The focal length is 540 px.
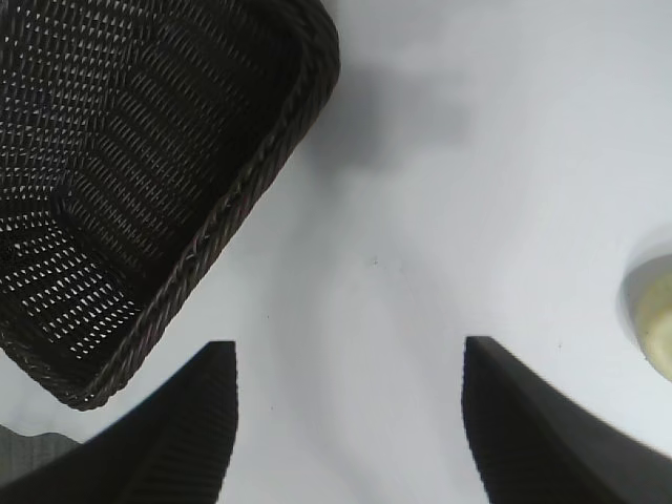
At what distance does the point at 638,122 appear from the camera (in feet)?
0.89

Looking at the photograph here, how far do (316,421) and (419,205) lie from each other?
0.522 ft

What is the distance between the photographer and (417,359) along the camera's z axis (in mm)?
327

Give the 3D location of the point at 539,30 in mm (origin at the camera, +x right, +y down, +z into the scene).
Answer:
(103, -108, 280)

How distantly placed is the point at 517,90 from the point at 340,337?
0.18 m

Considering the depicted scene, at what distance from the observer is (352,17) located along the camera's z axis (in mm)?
312

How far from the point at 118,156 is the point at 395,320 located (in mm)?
219

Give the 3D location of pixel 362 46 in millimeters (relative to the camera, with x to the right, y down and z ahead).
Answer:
(13, -112, 312)

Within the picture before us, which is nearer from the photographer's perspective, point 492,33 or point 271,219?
point 492,33

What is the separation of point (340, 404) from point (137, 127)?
0.23 metres

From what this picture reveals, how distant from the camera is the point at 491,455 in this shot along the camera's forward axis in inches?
4.07

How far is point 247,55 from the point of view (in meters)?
0.33

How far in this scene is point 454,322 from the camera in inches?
12.47

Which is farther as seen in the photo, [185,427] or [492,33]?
[492,33]

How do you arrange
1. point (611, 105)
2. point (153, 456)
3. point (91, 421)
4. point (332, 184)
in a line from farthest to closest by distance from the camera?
point (91, 421), point (332, 184), point (611, 105), point (153, 456)

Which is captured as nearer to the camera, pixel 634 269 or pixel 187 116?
pixel 634 269

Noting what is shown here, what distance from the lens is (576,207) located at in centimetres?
28.5

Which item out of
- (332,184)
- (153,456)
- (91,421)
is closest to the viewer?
(153,456)

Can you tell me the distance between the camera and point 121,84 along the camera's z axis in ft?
1.18

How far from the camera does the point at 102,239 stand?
380mm

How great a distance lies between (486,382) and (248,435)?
307 millimetres

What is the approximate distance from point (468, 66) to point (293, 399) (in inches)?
9.20

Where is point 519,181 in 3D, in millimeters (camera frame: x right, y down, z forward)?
(97, -32, 293)
